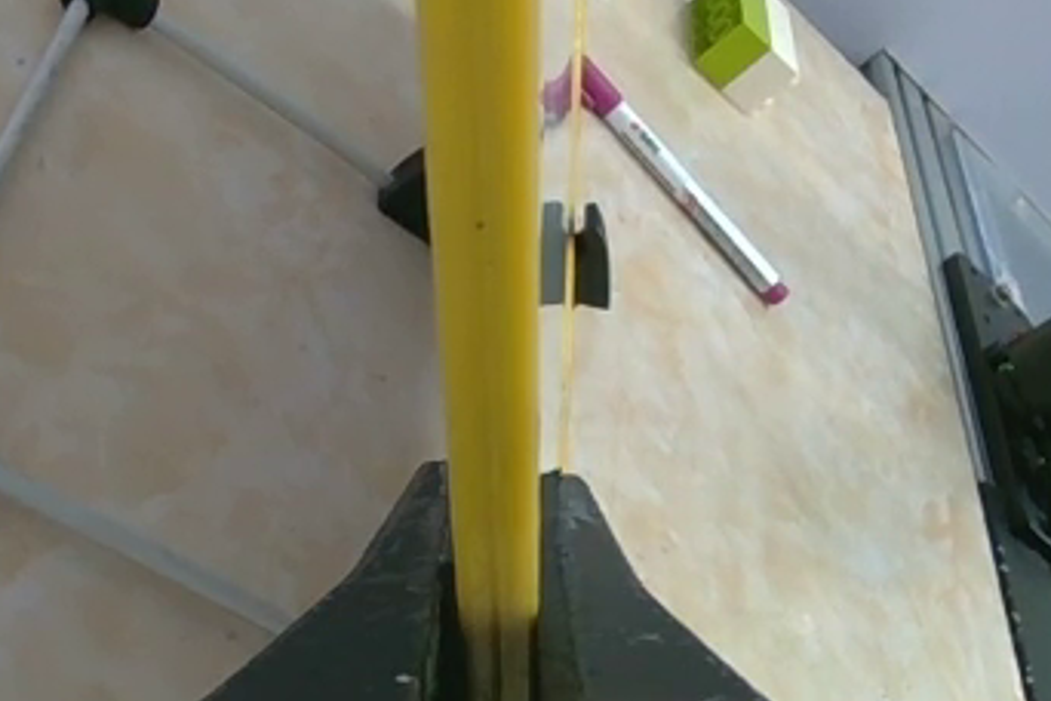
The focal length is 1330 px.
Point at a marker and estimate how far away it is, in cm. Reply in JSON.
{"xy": [723, 241], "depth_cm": 52.3}
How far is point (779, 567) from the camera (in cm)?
42.2
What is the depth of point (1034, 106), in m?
0.91
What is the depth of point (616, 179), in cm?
49.3
